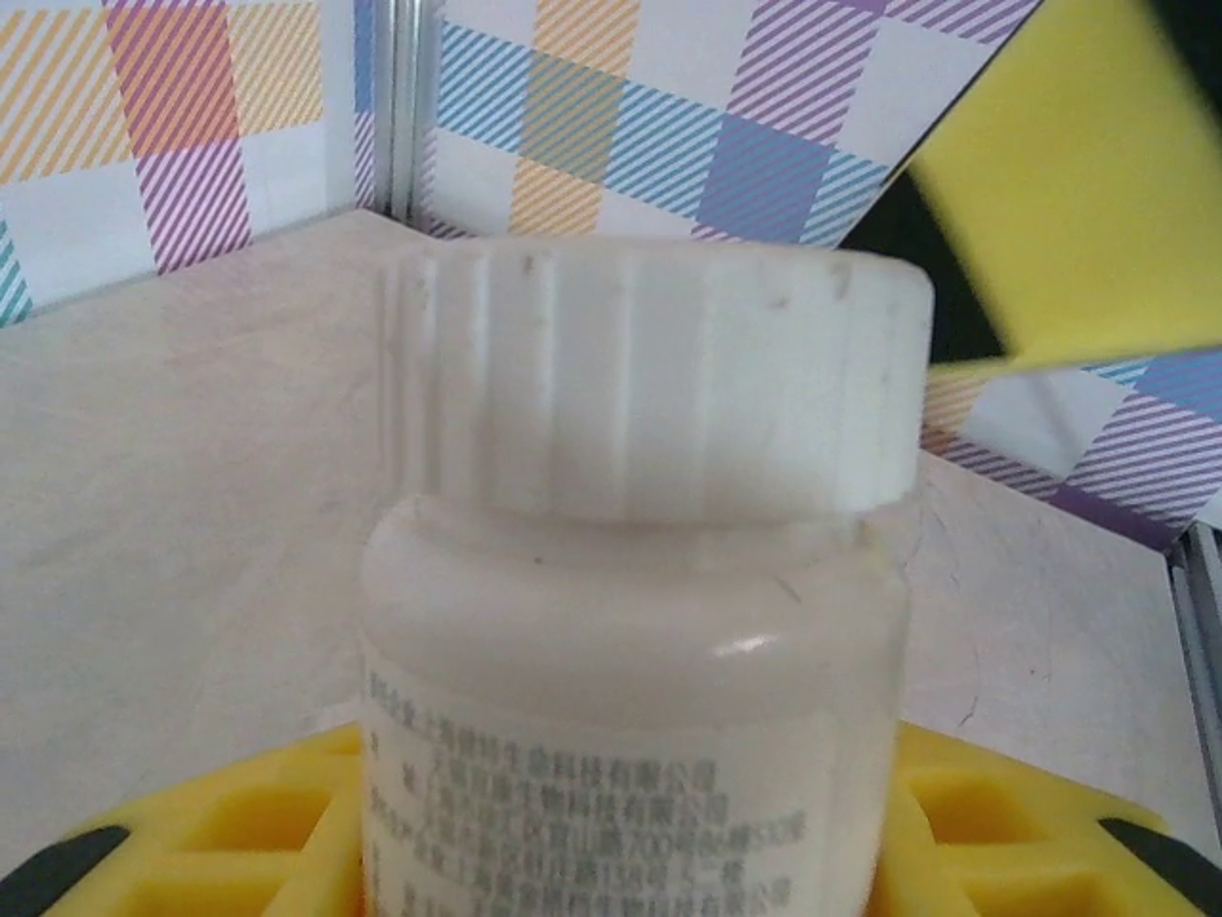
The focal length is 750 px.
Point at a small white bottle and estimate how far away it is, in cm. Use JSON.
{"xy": [634, 621], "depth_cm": 4.8}
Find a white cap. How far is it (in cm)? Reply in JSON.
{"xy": [600, 381], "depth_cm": 4.6}
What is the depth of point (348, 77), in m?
0.637
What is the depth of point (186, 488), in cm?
38.5
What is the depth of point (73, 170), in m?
0.465
